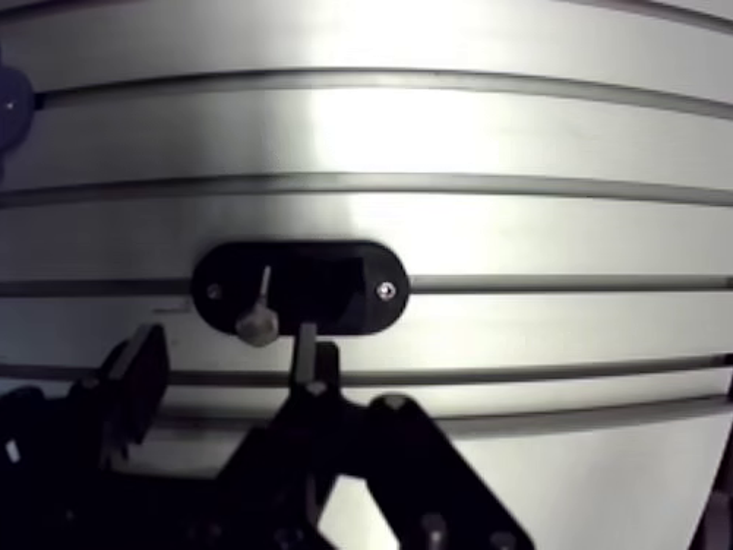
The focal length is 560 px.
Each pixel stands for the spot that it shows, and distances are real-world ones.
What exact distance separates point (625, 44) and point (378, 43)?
0.423 ft

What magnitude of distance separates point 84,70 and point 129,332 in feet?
0.451

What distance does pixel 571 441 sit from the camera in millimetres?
289

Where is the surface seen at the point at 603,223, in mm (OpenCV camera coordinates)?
(123, -27, 272)

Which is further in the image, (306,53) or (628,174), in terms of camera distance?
(628,174)

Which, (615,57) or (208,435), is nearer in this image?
(615,57)

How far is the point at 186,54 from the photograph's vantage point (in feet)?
0.791

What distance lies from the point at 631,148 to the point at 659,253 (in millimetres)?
60

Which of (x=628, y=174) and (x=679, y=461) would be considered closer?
(x=628, y=174)

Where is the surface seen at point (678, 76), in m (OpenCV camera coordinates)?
(0.169, -0.107, 0.254)

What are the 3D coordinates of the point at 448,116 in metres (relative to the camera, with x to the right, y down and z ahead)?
(0.039, -0.075, 0.255)

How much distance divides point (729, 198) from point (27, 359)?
41.8 centimetres

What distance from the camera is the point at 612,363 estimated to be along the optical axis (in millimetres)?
294

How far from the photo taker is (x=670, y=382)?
0.299 m

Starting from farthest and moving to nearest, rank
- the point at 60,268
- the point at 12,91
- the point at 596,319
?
the point at 596,319 > the point at 60,268 > the point at 12,91

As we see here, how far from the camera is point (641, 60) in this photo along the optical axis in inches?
9.91

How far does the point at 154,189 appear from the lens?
26.1cm

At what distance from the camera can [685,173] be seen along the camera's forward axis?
10.51 inches

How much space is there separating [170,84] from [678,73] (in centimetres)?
26.3

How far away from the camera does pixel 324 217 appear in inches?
10.43

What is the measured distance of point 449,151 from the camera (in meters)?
0.259

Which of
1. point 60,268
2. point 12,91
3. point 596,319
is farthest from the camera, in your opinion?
point 596,319

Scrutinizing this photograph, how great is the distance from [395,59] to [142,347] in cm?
17.3
